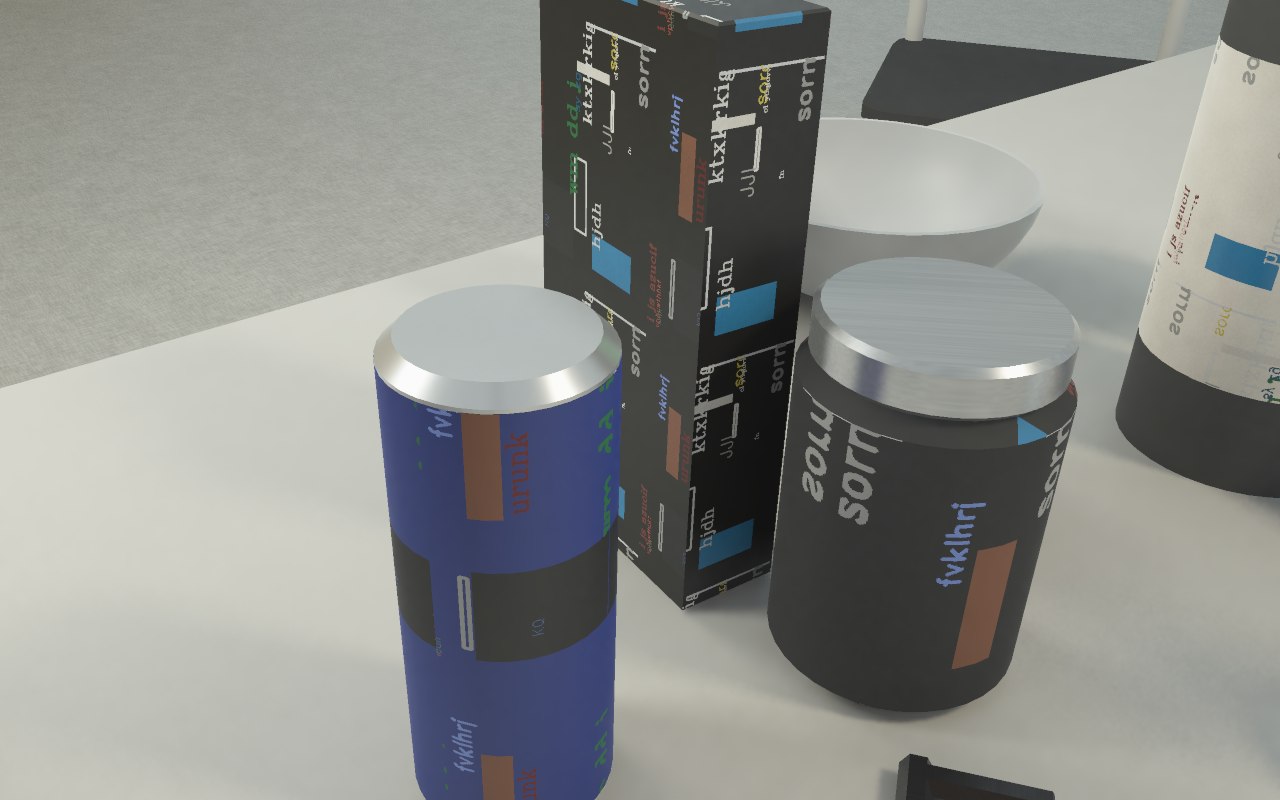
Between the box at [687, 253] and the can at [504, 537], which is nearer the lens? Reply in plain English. The can, it seems.
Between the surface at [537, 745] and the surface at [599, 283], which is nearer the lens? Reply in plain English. The surface at [537, 745], it seems.
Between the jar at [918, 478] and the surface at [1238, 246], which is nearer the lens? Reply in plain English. The jar at [918, 478], it seems.
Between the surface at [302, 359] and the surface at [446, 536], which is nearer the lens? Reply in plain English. The surface at [446, 536], it seems.
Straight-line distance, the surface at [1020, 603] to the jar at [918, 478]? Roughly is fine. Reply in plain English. It's about 65 millimetres.
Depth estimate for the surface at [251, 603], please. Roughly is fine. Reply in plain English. 371 millimetres or so.
